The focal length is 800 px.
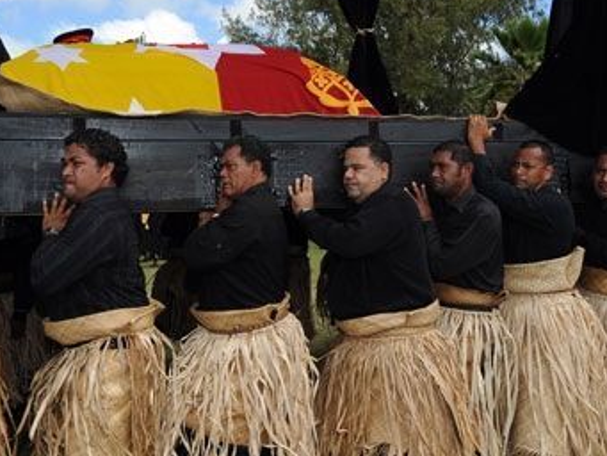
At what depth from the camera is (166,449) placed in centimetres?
309

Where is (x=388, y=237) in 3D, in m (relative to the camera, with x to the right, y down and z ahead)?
(0.34, 0.04, 3.19)

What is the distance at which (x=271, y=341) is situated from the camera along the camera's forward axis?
10.6 ft

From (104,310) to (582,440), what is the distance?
2.15 metres

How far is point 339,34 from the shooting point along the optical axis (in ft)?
64.2

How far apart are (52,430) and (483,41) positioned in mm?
19327

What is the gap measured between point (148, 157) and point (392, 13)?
17004 millimetres

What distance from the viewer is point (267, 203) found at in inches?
125

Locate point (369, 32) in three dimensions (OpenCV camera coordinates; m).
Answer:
(0.48, -1.43, 5.94)

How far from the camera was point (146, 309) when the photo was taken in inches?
122

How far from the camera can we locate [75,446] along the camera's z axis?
9.64 ft

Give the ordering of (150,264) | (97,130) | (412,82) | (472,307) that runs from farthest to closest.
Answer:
1. (412,82)
2. (150,264)
3. (472,307)
4. (97,130)

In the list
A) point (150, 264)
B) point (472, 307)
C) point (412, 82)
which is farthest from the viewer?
point (412, 82)

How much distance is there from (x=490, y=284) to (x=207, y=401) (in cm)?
135

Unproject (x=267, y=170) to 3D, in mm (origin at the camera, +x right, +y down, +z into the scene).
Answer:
(-142, -229, 3183)

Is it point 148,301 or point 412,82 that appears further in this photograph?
point 412,82

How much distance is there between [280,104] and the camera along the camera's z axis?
447 centimetres

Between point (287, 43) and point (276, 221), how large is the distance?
17786 mm

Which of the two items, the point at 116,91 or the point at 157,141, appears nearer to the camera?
the point at 157,141

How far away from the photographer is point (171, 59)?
441cm

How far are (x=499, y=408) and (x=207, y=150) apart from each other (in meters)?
1.75

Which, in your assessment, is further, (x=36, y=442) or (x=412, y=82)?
(x=412, y=82)

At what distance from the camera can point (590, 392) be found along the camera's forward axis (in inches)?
141
